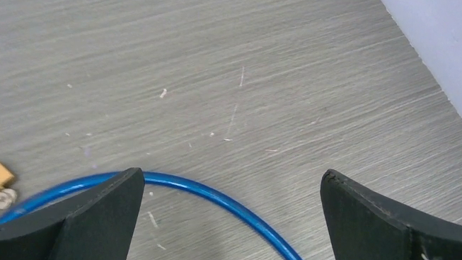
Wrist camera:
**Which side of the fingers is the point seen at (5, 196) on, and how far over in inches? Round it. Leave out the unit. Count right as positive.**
-8

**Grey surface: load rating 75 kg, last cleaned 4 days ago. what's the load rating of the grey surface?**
The grey surface is rated for 75 kg.

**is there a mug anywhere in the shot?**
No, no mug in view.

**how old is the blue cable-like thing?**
Can't tell its age from the photo.

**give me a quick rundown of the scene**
A grey wood-grain surface with some pale scuffs fills most of the view, and a blue cable or tube curves across the lower left. Two dark gripper fingers show at the bottom, a small tan item is cut off at the left edge, and the top right corner is plain and whitish.

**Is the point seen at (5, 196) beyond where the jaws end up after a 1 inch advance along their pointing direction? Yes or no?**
yes

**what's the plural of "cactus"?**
The plural is "cacti", though "cactuses" is also accepted.

